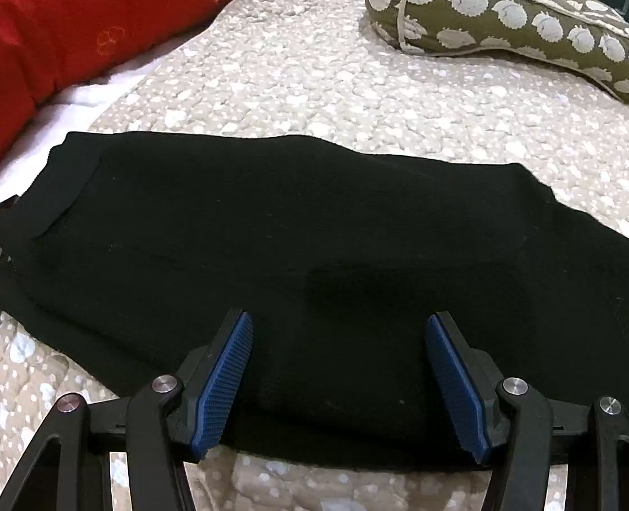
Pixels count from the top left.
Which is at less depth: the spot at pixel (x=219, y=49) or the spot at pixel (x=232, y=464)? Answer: The spot at pixel (x=232, y=464)
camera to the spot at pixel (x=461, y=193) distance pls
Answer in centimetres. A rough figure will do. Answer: ~16 cm
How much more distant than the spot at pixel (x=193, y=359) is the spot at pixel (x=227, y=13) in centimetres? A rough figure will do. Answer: ~25 cm
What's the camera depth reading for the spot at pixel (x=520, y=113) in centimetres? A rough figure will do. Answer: ~25 cm
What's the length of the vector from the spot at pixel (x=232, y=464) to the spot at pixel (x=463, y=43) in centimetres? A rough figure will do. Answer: ~40 cm
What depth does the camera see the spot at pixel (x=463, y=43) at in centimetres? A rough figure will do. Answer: ~29 cm
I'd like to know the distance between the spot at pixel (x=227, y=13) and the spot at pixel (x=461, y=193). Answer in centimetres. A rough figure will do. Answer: ~38 cm
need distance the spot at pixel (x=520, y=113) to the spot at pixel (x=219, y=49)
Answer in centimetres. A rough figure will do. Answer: ~30 cm
